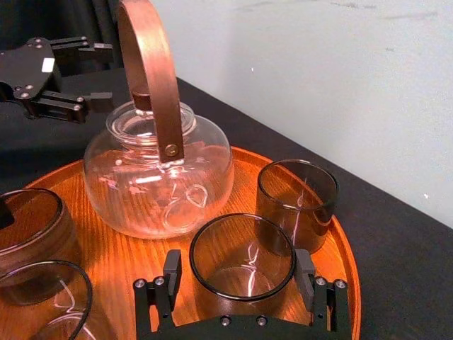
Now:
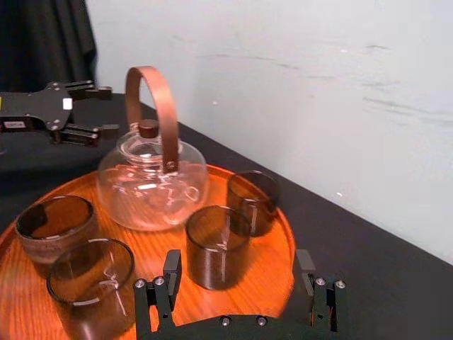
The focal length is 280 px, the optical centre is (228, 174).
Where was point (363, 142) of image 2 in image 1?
out of view
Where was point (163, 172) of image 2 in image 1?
[162, 160]
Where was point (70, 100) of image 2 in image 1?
[52, 60]
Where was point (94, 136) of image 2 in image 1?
[76, 108]
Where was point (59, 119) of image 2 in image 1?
[32, 84]
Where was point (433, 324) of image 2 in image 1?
out of view
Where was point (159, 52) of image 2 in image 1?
[188, 11]
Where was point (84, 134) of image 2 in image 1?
[65, 106]
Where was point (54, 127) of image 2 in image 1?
[24, 95]
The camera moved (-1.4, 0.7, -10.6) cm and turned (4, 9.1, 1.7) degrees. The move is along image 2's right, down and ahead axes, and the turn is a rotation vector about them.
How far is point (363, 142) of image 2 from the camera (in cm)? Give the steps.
Same point in image 1: out of view, so can't triangulate
Depth ≈ 38.3 cm
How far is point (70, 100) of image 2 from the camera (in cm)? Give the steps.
Same point in image 1: (52, 60)
Lens distortion: small
Corrected for the turn = (52, 60) rotated by (-4, -9.1, -1.7) degrees = (-15, 76)
Disparity in x = -15 - 70 = -85 px
Pixels from centre = -15 - 228 = -243 px
Depth = (focal length · move right - pixels from centre · move ahead) / disparity = (280 · (-1.4) - (-243) · (-10.6)) / (-85) = (-392 - 2575.8) / (-85) = -2967.8 / (-85) = 34.9 cm
